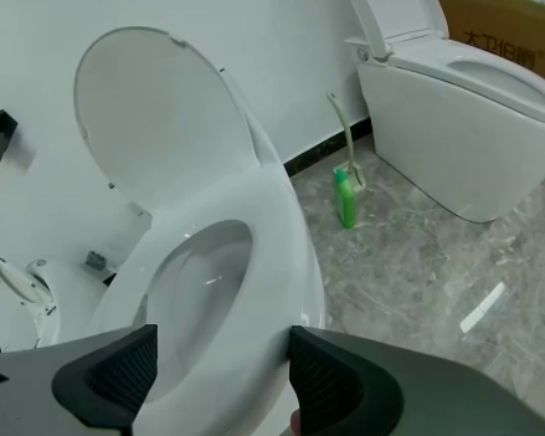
point-to-point distance the point at (359, 148)–the point at (166, 116) (millimeters) ... 880
the point at (135, 138) range from camera (millimeters) ... 322
depth at the point at (60, 276) (millimeters) ... 466
the point at (129, 155) camera distance (millimeters) ... 335
Distance (the point at (60, 276), the point at (224, 134)) (millimeters) ... 929
measured depth of the point at (258, 107) (millimeters) ... 686
estimated depth of the point at (224, 134) (millimeters) ... 364
